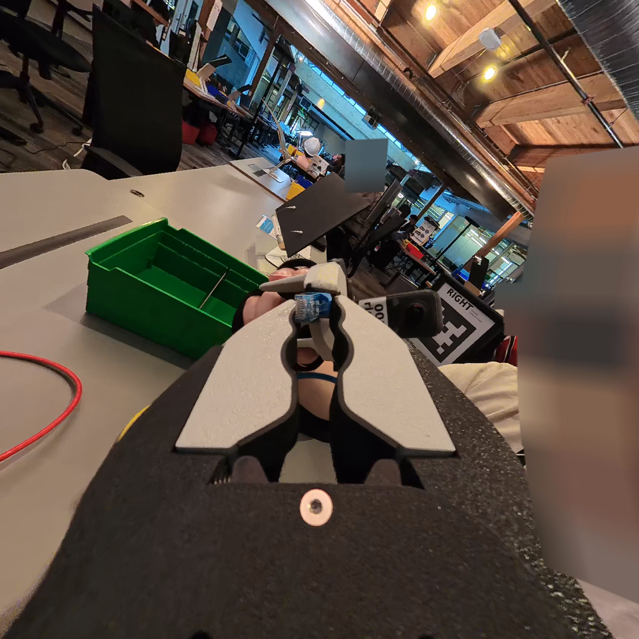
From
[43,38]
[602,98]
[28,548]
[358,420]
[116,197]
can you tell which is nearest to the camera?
[358,420]

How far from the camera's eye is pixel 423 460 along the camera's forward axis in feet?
0.202

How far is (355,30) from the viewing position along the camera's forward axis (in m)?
4.359

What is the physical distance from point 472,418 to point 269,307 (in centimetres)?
18.3

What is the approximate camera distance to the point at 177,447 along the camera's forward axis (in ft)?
0.205

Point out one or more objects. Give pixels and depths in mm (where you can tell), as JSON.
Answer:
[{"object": "clear-and-blue ethernet plug", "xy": [309, 309]}, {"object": "grey table", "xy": [104, 373], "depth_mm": 339}, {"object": "green plastic bin", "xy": [148, 283]}]

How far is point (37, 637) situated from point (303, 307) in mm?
103

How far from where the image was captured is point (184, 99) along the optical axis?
3.783 metres

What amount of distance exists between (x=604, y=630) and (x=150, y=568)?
0.229ft

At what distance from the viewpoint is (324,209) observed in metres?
0.897

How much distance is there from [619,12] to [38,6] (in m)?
6.943

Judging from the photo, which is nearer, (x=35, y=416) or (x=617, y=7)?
(x=35, y=416)

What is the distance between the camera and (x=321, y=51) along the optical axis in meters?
4.912

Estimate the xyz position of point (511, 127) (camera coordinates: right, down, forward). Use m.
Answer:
(3.523, -3.523, 4.922)

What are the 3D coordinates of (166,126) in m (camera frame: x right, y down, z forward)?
(-0.724, -0.913, 1.269)

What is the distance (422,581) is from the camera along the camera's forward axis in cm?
4.1

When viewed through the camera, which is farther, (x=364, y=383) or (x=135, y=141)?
(x=135, y=141)

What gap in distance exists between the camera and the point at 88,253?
0.329 meters
